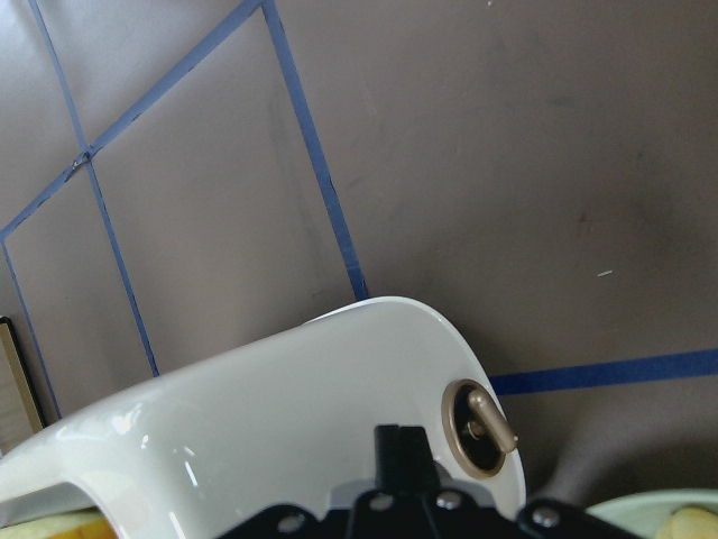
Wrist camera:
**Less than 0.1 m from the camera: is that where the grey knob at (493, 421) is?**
No.

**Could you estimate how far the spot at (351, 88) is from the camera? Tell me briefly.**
Estimated at 0.269 m.

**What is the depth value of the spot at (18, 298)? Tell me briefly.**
About 0.598 m.

